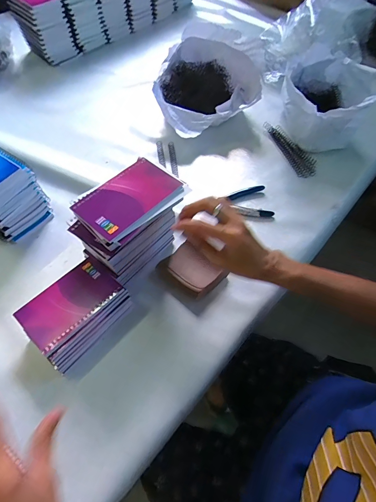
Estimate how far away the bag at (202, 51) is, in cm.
66.8
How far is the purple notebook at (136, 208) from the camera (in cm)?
39.9
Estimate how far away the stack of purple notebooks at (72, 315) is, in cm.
43.2
